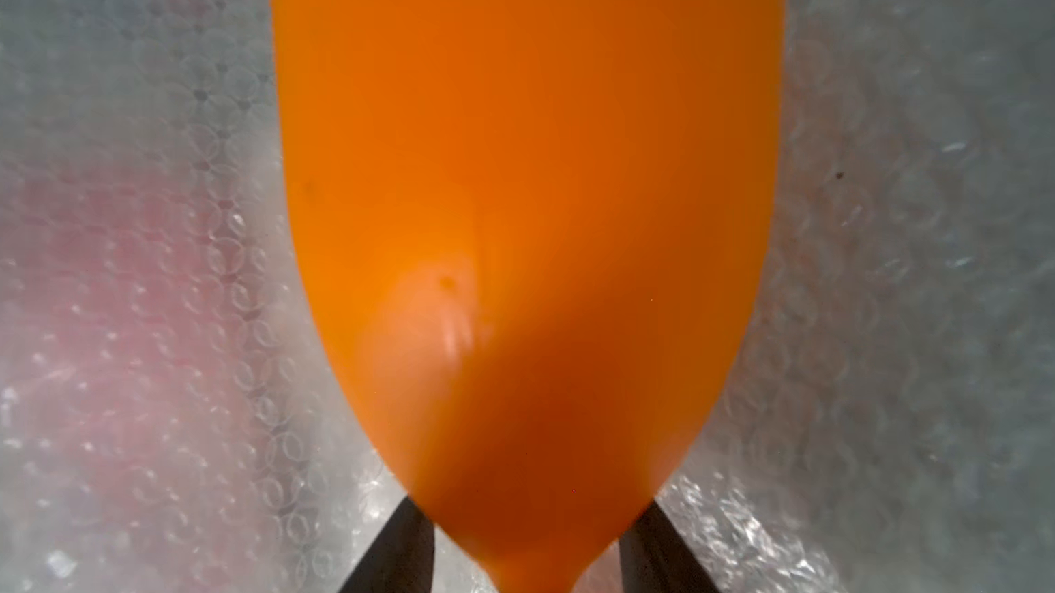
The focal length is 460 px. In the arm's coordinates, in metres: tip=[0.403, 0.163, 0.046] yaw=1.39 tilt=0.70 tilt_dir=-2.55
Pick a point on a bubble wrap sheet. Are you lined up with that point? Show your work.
Bubble wrap sheet: at (939, 313)
Where the gripper would land, going straight down: (515, 522)
Error right in the image ≈ 0.074 m
Error up in the image ≈ 0.042 m
Image right, in the arm's axes = (cos(yaw), sin(yaw)) = (cos(1.39), sin(1.39)) = (0.180, 0.984)
Image up, in the arm's axes = (-sin(yaw), cos(yaw)) = (-0.984, 0.180)
Move = error right × image right + error up × image up = 0.074 × (0.180, 0.984) + 0.042 × (-0.984, 0.180) = (-0.028, 0.080) m
New position = tip + move = (0.403, 0.163) + (-0.028, 0.080) = (0.375, 0.243) m
Distance to move = √((-0.028)² + 0.080²) = 0.085 m
Lined up (within 0.02 m)? 0.085 ≥ 0.02, so no
